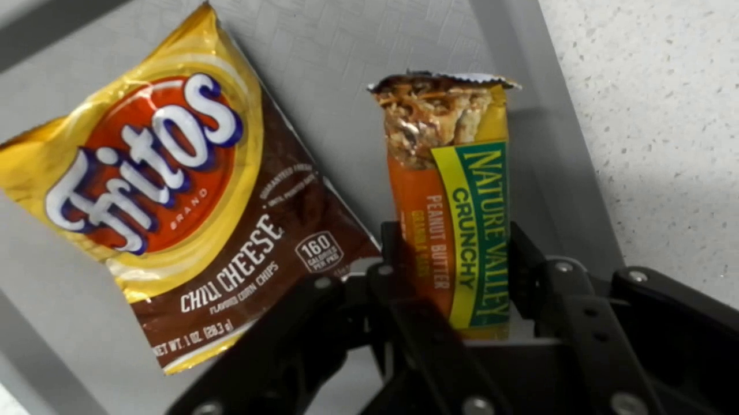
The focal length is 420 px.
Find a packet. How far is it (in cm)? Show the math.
Pixel: (168, 176)
Opposite edges: (101, 261), (292, 128)
Span in pixels = √((292 - 101)² + (261 - 128)²) = 233 px
Actual span ≈ 10.2 cm
Depth = focal length · actual span / span in pixels = 420 · 10.2 / 233 = 18.4 cm
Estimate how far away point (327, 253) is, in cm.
18.8
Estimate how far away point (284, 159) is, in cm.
17.3
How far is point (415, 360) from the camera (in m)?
0.081
